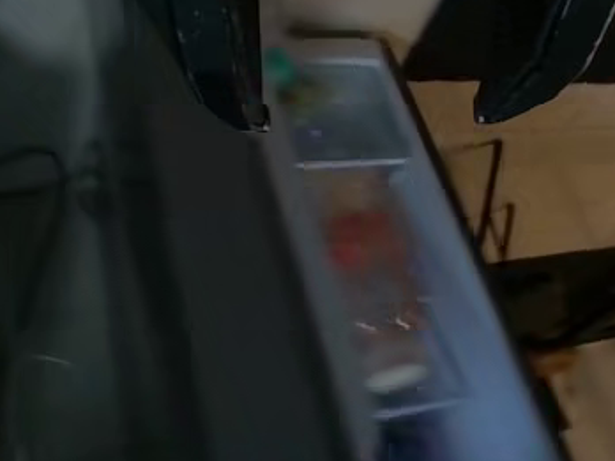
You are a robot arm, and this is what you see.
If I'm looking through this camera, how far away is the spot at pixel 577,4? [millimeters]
79 millimeters
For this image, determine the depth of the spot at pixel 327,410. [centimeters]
31 centimeters
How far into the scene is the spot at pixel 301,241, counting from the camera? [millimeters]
354 millimeters
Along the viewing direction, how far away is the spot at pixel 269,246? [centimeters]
34 centimeters
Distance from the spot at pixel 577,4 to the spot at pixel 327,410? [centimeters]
25 centimeters
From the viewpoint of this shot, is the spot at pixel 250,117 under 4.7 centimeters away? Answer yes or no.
no
